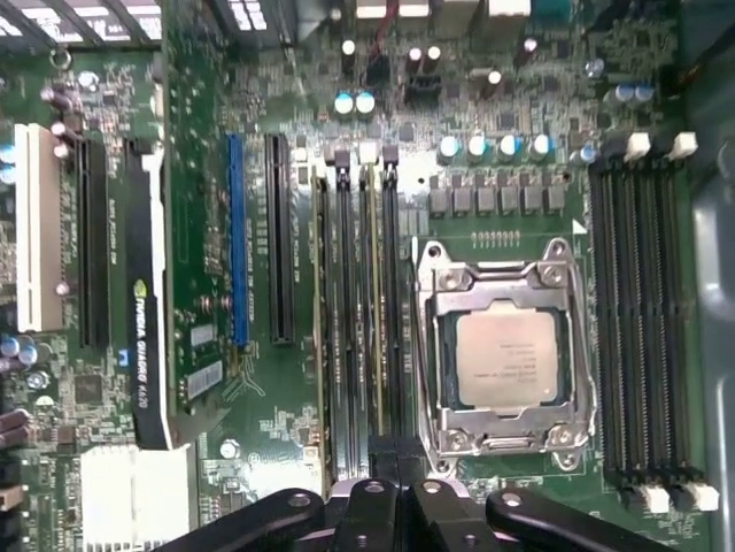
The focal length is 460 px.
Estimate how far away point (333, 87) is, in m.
0.20
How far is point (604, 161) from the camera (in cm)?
19.7
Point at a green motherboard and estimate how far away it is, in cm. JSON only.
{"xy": [288, 461], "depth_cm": 19.9}
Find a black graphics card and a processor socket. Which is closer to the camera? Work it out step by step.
Black graphics card: at (144, 323), depth ≈ 13.1 cm
Processor socket: at (505, 358), depth ≈ 19.5 cm
Comparison: 13.1 < 19.5
Closer to the camera: black graphics card
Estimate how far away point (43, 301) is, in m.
0.19
